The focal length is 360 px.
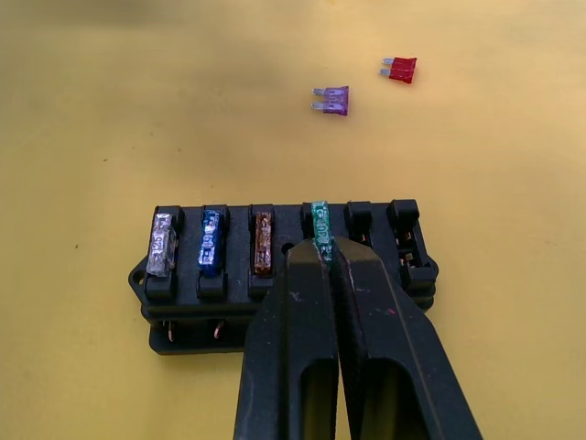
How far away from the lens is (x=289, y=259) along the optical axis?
79 mm

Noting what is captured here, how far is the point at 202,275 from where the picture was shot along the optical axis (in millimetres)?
107

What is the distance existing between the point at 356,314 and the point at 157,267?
0.07 metres

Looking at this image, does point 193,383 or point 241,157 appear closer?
point 193,383

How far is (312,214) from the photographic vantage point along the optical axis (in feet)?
0.39

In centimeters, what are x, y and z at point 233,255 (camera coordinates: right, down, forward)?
(-1.9, 1.2, 11.6)

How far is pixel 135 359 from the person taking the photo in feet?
0.40

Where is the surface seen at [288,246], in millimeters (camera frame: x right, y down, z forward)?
(-1, 9, 119)

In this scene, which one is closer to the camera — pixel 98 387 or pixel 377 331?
pixel 377 331

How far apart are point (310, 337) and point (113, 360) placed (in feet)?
0.31

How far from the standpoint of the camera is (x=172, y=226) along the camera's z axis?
115mm

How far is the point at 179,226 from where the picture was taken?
12.0 centimetres

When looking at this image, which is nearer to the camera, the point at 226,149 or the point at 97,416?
the point at 97,416

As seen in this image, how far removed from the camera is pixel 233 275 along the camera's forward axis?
0.11 metres

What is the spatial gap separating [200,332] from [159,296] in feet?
0.07

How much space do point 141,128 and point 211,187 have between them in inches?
1.90

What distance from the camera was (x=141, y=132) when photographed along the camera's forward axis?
0.17 metres

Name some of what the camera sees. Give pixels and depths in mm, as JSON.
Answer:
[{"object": "red fuse", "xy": [399, 68], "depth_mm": 198}, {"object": "fuse box", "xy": [240, 266], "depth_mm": 115}, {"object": "grey fuse", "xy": [161, 244], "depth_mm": 109}, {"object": "green fuse", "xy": [319, 222], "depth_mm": 112}, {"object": "purple fuse", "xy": [331, 100], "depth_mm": 182}]
